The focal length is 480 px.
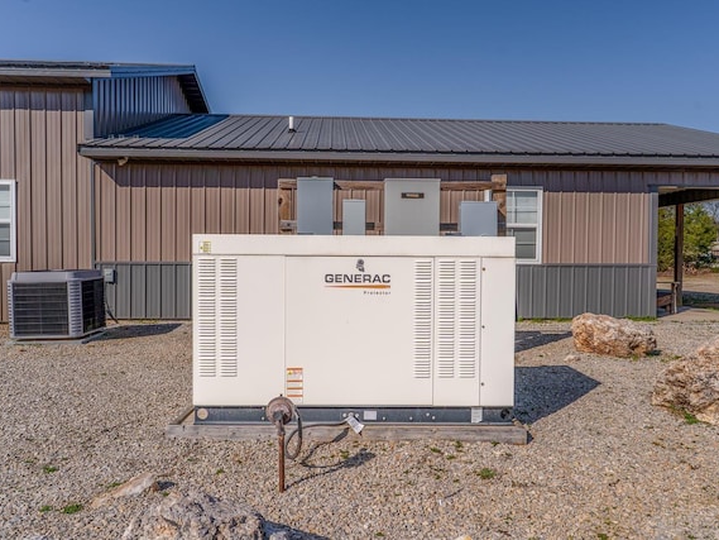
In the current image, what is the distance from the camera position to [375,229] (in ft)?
15.9

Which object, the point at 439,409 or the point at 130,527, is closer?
the point at 130,527

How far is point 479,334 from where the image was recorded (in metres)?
3.39

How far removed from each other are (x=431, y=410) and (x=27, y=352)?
546 centimetres

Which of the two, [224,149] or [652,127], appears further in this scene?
[652,127]

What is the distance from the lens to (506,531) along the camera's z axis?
7.84 feet

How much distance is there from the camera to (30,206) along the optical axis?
8105 millimetres

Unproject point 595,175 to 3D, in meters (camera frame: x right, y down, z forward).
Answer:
(4.23, -1.69, 8.56)

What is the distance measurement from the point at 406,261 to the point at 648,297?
732 cm

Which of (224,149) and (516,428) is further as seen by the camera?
(224,149)

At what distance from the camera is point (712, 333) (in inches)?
290

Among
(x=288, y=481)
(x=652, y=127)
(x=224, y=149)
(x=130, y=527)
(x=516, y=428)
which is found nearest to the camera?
(x=130, y=527)

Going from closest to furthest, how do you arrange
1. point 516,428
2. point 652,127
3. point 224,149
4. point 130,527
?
point 130,527
point 516,428
point 224,149
point 652,127

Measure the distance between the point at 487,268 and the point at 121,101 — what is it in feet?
28.0

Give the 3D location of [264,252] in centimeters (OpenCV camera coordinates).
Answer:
(-65, -12, 335)

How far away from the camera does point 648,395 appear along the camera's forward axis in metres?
4.49

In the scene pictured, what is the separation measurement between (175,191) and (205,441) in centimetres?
581

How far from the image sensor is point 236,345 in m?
3.37

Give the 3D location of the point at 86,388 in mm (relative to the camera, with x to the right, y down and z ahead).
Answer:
(-2635, 1148, 4741)

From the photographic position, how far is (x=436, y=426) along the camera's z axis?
11.3 feet

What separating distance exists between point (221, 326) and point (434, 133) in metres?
8.26

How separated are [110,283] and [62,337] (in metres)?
1.79

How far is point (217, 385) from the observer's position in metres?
3.41
